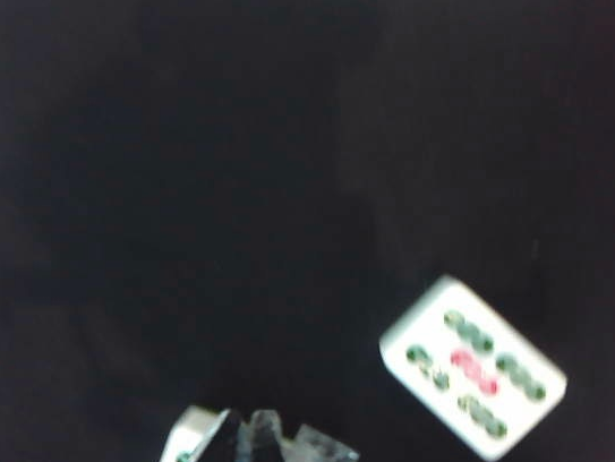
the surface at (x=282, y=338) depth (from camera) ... 17.7 centimeters
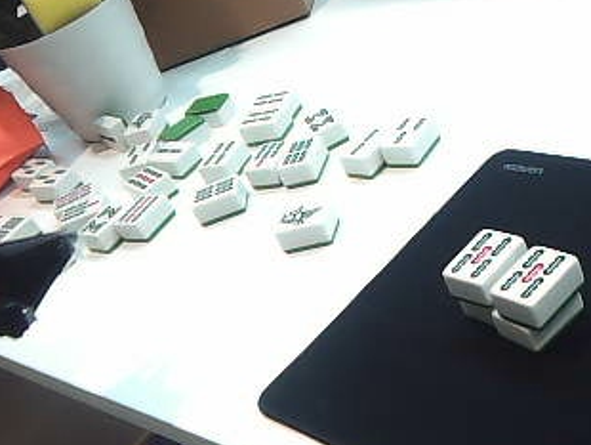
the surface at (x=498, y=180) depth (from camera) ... 64.5 centimeters
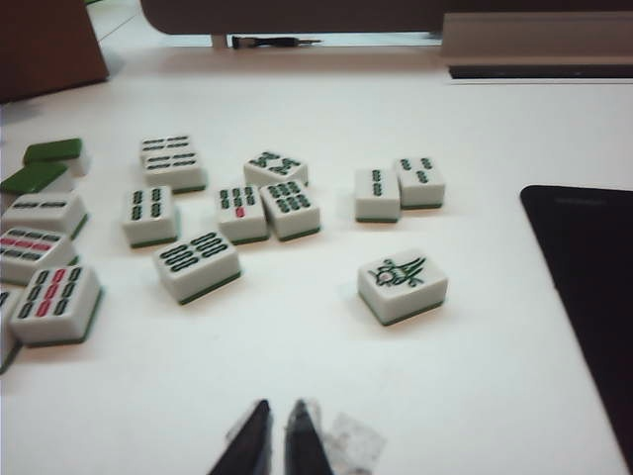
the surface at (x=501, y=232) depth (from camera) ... 32.1 centimeters
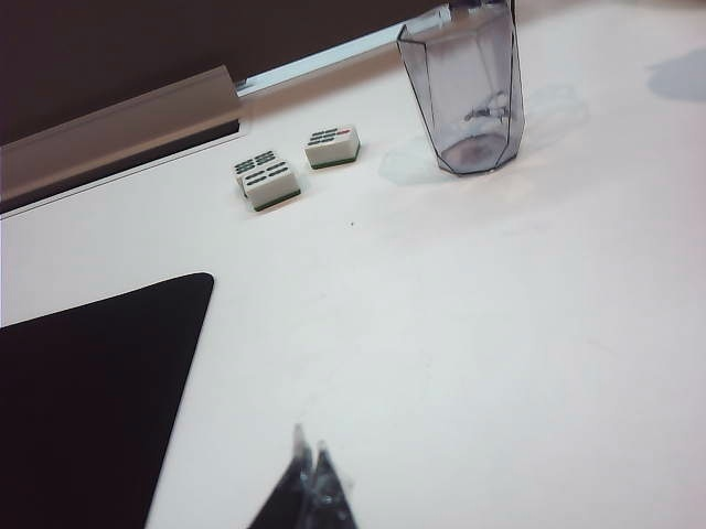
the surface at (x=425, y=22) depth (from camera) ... 35.2 centimeters
